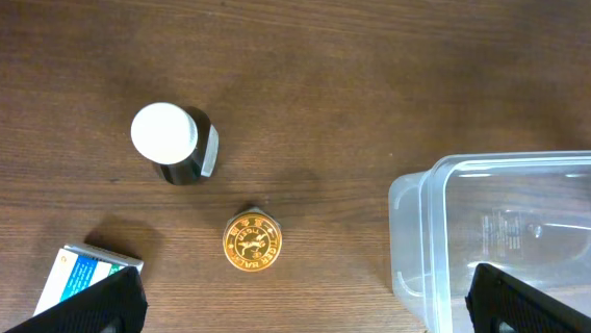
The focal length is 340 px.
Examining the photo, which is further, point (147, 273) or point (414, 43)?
point (414, 43)

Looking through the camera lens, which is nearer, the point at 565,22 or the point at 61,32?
the point at 61,32

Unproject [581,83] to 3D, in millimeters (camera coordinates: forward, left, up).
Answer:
(332, -294, 85)

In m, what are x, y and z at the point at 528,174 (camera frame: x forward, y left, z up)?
(0.316, -0.226, -0.008)

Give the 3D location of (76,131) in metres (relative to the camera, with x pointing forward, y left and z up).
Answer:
(0.271, 0.172, 0.027)

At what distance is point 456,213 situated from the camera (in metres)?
0.305

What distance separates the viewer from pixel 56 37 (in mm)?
274

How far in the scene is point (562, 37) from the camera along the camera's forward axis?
0.333m

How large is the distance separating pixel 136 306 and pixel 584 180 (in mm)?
406

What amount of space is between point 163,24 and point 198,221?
0.166 meters

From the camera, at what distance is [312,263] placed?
28.7cm

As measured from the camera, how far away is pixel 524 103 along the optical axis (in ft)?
1.056

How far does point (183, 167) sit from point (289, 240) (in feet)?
0.410

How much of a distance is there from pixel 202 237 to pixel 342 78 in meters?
0.182

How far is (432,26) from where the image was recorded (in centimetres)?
31.6

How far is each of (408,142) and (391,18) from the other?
11.7 cm

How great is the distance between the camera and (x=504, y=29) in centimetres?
32.5

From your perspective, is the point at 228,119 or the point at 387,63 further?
the point at 387,63

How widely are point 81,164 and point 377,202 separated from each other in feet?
0.799

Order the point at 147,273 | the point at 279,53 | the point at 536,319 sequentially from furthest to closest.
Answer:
the point at 279,53 > the point at 147,273 > the point at 536,319

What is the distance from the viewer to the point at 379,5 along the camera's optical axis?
0.310 meters

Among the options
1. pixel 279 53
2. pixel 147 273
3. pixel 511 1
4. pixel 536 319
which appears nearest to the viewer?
pixel 536 319

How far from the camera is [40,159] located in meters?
0.267
